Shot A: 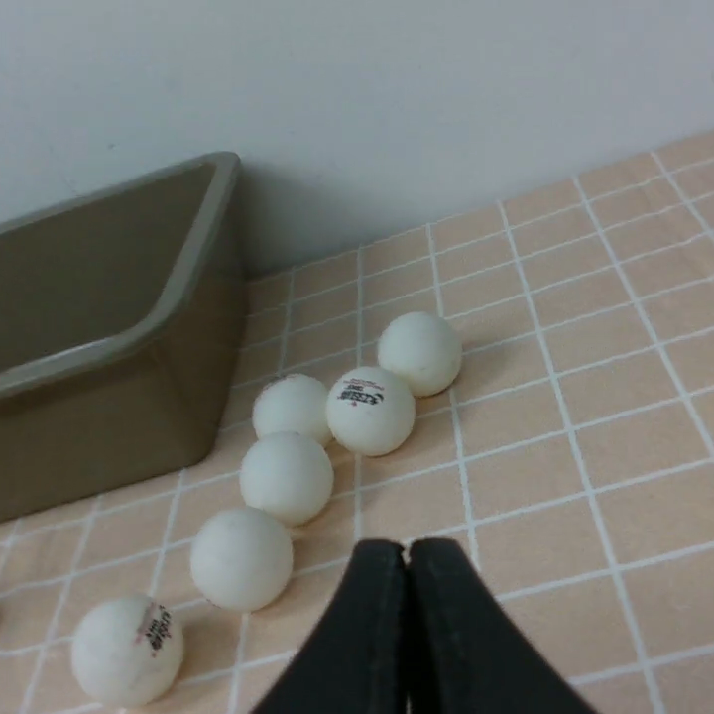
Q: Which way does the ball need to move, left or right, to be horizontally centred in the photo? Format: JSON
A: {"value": "right"}
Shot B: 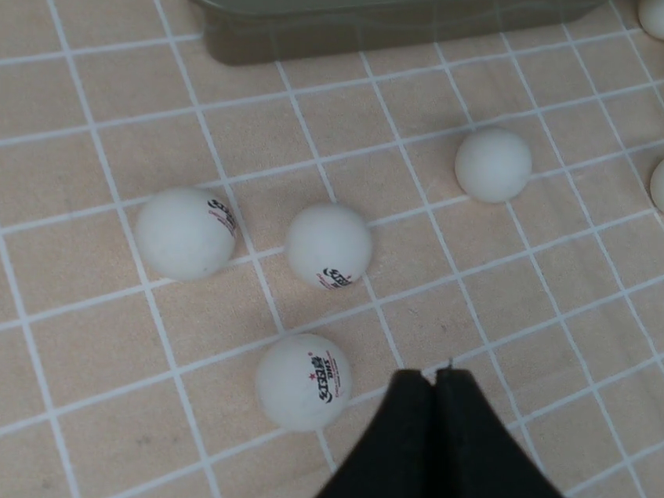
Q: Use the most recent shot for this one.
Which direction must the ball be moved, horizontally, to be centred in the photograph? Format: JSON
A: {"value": "right"}
